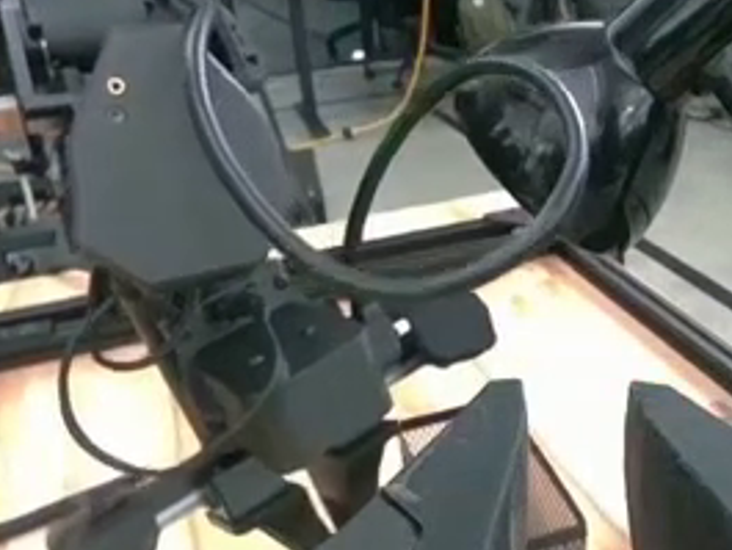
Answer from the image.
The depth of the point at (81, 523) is 314mm.
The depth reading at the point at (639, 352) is 633mm.
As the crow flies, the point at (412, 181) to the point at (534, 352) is 2633mm.
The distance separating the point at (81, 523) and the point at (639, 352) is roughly 432mm.
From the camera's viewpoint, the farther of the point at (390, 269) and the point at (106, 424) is the point at (390, 269).
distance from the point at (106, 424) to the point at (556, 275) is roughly 375mm
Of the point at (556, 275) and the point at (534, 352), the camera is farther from the point at (556, 275).
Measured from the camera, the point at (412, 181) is 3255mm away.
